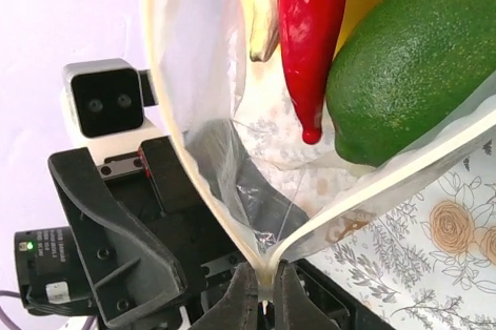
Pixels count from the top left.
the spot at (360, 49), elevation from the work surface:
5.4 in
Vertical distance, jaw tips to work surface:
7.1 in
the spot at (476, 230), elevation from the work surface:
0.0 in
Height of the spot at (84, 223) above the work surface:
9.3 in
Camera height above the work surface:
9.3 in
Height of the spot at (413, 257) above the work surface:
0.0 in
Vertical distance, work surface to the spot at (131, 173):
8.2 in
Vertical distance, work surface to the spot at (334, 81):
5.6 in
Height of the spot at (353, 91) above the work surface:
5.5 in
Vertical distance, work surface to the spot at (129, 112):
7.9 in
